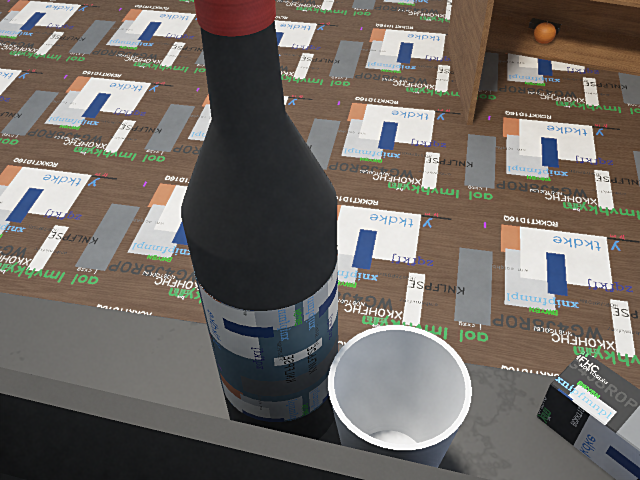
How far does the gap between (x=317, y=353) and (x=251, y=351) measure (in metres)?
0.039

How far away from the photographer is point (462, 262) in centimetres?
141.1

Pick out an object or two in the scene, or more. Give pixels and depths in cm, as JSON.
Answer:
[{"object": "cup", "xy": [399, 393], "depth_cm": 41.4}]

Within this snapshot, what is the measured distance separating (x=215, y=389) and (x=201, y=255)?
184mm

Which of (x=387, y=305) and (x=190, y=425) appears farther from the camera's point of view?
(x=387, y=305)

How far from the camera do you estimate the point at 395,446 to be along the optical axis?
0.330 metres

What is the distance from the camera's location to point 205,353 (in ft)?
1.605

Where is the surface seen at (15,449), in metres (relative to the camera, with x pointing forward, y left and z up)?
(0.387, 0.176, -0.121)

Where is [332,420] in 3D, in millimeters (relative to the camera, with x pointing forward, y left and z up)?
(447, -8, -120)

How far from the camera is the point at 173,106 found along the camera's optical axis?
181.9 centimetres

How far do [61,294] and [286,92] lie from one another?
82.9 centimetres

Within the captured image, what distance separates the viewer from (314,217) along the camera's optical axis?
0.305 metres

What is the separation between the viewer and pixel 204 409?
18.03 inches

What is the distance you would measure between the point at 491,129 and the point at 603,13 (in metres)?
0.612

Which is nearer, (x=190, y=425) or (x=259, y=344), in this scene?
(x=190, y=425)

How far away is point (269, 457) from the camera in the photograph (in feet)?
1.007

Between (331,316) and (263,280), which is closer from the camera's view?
(263,280)

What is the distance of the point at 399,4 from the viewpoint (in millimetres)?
2180
